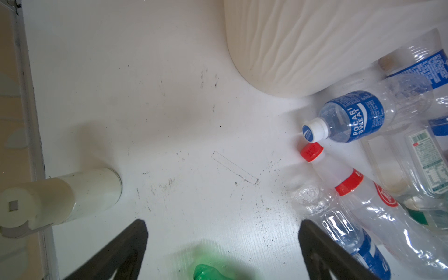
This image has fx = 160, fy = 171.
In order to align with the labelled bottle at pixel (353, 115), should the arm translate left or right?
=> right
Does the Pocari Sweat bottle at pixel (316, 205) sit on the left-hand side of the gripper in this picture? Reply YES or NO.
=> NO
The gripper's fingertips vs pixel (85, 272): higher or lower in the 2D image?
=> higher
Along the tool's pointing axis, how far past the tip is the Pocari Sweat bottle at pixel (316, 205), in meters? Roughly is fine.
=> about 0.08 m
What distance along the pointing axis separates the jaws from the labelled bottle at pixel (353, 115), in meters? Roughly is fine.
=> about 0.13 m
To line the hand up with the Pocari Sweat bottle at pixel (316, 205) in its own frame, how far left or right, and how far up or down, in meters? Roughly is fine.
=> 0.12 m right and 0.07 m down
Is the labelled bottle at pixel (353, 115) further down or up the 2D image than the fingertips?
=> up
